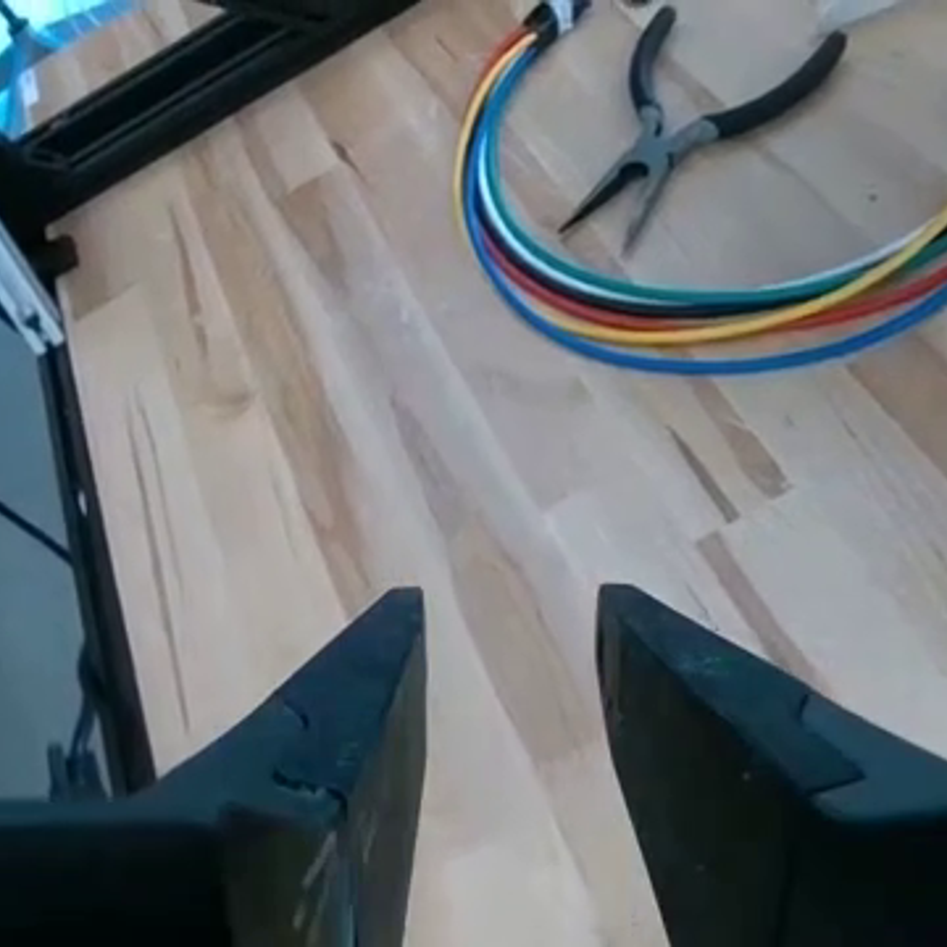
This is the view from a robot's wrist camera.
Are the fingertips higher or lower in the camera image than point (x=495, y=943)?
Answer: Higher.
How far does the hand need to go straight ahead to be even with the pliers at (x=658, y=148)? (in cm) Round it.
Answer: 33 cm.
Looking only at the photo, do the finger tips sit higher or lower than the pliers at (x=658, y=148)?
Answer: Lower.
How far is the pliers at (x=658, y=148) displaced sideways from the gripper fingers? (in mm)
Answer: Right 94 mm.
